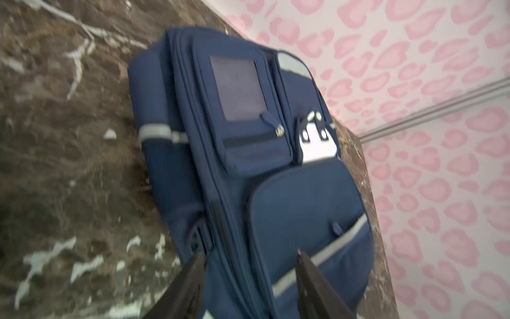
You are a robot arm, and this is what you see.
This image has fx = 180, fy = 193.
<question>distance camera the bag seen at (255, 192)
1) 9.3cm
2) 6.5cm
3) 13.2cm
4) 18.9cm</question>
<answer>4)</answer>
<question>distance camera the zip slider seen at (266, 116)
1) 12.2cm
2) 22.9cm</question>
<answer>2)</answer>
<question>Does reaching the zip slider seen at (266, 116) mean moving the hand left or right?
1) right
2) left</question>
<answer>1)</answer>
<question>Up or down, going by the wrist camera, to point the end effector at the zip slider seen at (266, 116)?
1) up
2) down</question>
<answer>1)</answer>
<question>Side offset from my fingertips to the bag?</question>
<answer>0.9cm right</answer>
